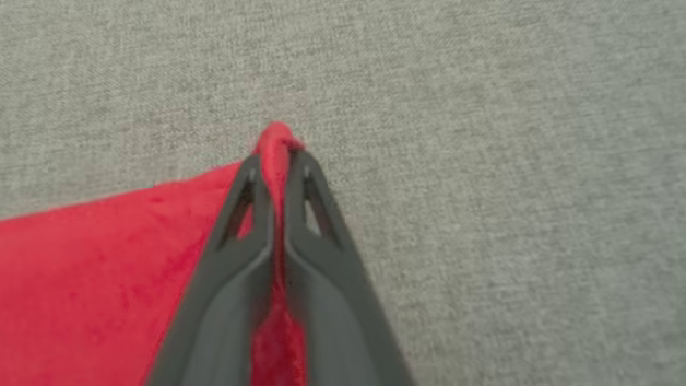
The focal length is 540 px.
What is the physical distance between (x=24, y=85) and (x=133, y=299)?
76 millimetres

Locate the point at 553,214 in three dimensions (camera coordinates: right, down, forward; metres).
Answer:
(0.043, 0.004, 0.121)

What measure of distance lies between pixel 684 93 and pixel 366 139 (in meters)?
0.074

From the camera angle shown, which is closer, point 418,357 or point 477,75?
point 418,357

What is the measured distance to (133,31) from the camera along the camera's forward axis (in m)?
0.146

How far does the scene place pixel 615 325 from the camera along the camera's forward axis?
11.2 centimetres

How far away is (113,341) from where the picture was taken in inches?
4.07

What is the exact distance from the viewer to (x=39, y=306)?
10.6cm

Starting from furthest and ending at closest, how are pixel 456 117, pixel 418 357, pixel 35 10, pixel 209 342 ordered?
pixel 35 10, pixel 456 117, pixel 418 357, pixel 209 342

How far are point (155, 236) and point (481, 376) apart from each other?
2.71 inches

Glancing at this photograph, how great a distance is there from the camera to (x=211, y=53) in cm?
14.2

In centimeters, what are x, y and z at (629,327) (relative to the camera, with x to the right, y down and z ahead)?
(5.2, 2.4, 11.2)

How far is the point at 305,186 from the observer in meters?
0.096

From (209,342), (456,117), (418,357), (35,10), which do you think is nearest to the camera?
(209,342)

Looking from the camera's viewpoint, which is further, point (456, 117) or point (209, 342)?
point (456, 117)

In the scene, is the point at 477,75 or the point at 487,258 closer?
the point at 487,258

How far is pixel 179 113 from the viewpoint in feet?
0.436

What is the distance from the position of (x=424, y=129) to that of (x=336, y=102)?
0.022 m

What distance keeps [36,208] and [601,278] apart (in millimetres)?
123

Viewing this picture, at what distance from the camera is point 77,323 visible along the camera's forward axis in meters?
0.105

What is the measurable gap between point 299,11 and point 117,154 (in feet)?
0.210

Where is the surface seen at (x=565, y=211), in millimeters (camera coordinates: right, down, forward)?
(45, 3, 121)

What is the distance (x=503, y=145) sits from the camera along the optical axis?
0.128 meters
